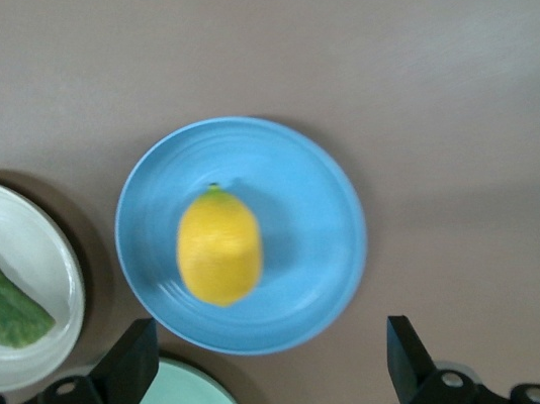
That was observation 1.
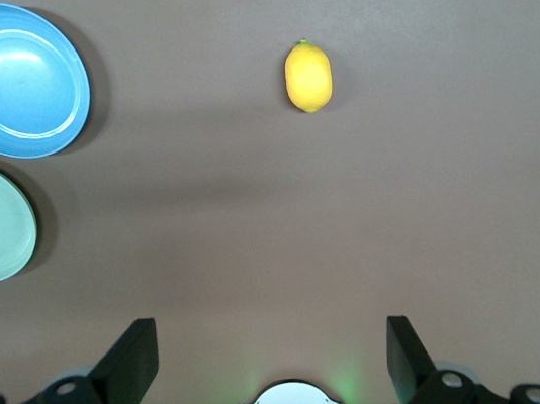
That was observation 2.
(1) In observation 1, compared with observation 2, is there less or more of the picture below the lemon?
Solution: less
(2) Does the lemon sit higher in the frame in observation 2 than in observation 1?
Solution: yes
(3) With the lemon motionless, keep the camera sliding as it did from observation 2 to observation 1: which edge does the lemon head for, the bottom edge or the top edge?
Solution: the bottom edge
